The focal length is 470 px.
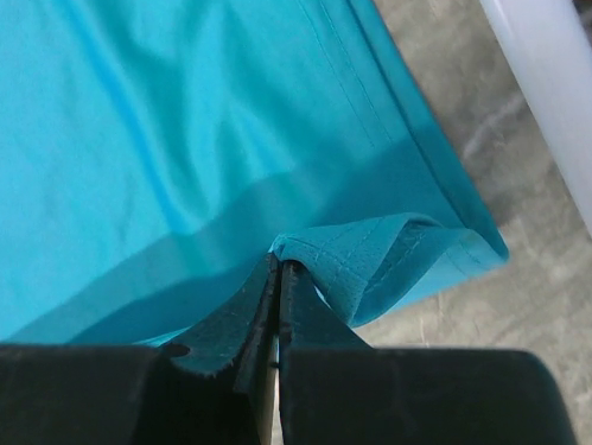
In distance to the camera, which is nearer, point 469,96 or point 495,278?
point 469,96

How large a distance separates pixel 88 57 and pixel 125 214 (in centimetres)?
7.3

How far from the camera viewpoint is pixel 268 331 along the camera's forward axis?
0.299 feet

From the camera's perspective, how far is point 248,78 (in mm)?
196

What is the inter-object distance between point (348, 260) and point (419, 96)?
0.082m

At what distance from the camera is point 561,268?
207 mm

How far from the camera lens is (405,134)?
195 millimetres

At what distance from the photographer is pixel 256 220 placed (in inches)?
8.55

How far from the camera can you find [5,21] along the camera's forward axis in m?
0.203

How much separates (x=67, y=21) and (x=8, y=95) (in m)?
0.047

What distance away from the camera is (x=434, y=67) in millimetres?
185

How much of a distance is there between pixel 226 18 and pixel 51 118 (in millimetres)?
95

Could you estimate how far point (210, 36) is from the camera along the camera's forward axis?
0.192 metres

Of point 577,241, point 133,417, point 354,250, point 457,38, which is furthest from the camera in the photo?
point 577,241

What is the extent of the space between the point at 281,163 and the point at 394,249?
7.2 cm

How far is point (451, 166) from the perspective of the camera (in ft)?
0.646

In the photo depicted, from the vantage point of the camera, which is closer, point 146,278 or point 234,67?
point 234,67

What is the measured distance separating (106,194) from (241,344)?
0.170 m

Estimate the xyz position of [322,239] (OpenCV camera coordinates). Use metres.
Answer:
(0.009, 0.005, 0.154)

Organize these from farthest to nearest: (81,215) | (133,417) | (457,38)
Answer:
(81,215) → (457,38) → (133,417)

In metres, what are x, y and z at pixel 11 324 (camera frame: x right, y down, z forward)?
(-0.158, 0.056, 0.259)

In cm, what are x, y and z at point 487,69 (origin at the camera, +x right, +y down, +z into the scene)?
(7.6, -6.1, 18.3)
